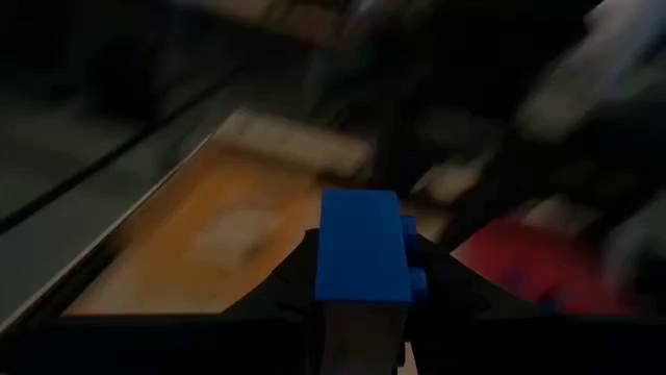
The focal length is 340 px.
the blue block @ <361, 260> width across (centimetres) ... 2
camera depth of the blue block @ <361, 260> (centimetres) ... 7
